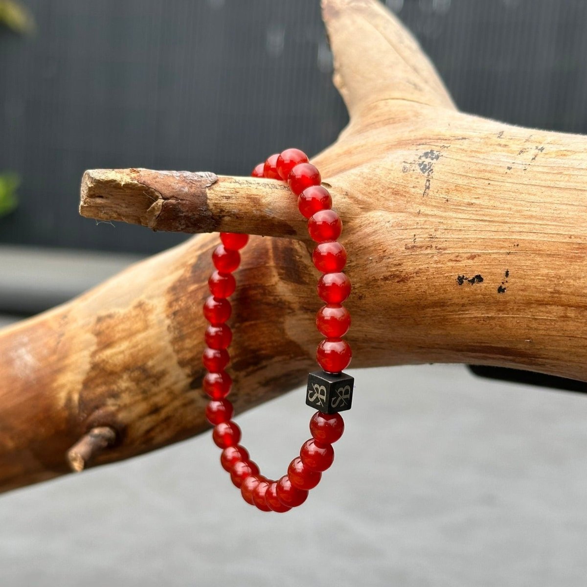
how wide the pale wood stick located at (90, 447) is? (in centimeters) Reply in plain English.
The real-world width of the pale wood stick located at (90, 447) is close to 0.5 cm.
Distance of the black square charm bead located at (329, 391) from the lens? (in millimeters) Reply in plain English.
From where the picture was taken, the black square charm bead located at (329, 391) is about 198 mm away.
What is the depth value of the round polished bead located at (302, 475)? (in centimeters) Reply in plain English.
Seen from the camera, the round polished bead located at (302, 475) lies at a depth of 20.8 cm.
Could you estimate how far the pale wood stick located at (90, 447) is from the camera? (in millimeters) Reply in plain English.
The camera sees the pale wood stick located at (90, 447) at a depth of 236 mm.
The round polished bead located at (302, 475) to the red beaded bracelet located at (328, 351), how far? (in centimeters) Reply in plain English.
Straight-line distance, the round polished bead located at (302, 475) to the red beaded bracelet located at (328, 351): 2.5 cm.
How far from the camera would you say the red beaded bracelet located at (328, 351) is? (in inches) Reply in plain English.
The range from the camera to the red beaded bracelet located at (328, 351) is 7.9 in.
